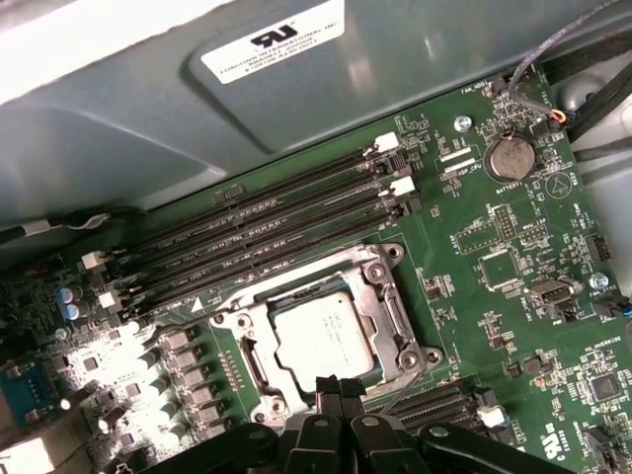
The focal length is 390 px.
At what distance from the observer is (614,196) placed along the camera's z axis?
0.199 metres

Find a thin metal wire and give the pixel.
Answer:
[394,400]

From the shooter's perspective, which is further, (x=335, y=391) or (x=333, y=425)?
(x=335, y=391)

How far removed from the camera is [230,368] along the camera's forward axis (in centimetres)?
20.1

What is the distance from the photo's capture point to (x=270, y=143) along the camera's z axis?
0.164 meters

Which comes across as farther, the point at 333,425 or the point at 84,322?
the point at 84,322

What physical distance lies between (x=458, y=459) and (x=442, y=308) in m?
0.105

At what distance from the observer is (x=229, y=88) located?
0.094 metres

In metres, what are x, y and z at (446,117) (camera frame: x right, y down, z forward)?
(0.063, -0.060, 0.187)

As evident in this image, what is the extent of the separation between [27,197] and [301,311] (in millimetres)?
117

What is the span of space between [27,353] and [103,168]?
0.453 ft

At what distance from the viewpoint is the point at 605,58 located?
195 mm

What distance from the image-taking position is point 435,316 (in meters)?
0.194

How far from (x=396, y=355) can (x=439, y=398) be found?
0.032 meters

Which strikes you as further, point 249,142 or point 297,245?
point 297,245

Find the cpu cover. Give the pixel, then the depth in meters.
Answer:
(380, 301), 0.190 meters

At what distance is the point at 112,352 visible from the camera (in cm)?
20.4

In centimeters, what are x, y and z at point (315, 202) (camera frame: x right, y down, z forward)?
(0.0, -1.9, 19.0)

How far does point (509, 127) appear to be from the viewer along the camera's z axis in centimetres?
18.6
